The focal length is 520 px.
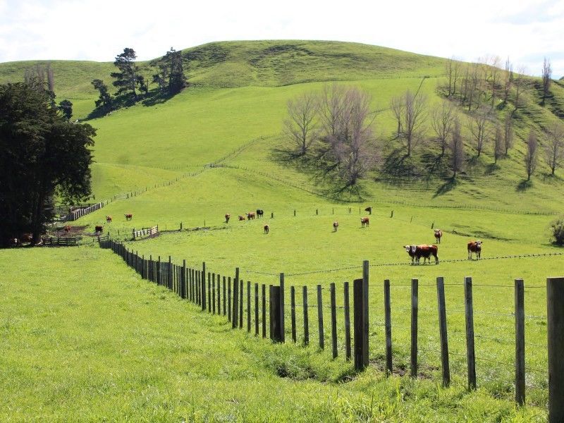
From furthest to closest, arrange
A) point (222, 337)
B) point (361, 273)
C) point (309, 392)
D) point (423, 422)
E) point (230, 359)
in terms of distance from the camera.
point (361, 273) → point (222, 337) → point (230, 359) → point (309, 392) → point (423, 422)

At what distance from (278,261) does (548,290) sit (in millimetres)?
30499

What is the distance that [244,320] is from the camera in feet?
55.6

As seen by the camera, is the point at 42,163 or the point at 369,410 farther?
the point at 42,163

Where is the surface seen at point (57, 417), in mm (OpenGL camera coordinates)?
(-3347, -3074, -7746)

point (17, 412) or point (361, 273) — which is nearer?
point (17, 412)

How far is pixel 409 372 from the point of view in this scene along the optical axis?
33.7 feet

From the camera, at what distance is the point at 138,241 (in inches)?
2056

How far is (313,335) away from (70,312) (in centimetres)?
890

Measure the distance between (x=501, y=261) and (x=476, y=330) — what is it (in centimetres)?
2359

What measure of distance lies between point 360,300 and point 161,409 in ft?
15.0

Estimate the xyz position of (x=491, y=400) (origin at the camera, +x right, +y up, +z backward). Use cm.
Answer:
(319, -289, -793)

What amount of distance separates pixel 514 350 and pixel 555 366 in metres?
6.16

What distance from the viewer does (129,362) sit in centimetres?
1162

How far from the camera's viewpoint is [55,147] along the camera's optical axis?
5631 cm

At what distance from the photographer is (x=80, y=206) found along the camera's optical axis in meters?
75.9

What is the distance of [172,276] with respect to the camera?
78.5 feet

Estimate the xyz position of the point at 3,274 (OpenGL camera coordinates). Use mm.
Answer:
(-15978, -3616, -29781)

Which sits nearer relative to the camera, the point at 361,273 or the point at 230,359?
the point at 230,359

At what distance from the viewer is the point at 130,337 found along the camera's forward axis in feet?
46.4

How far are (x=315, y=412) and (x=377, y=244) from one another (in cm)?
3878

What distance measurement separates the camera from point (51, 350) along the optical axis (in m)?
13.0

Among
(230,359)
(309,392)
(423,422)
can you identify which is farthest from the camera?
(230,359)
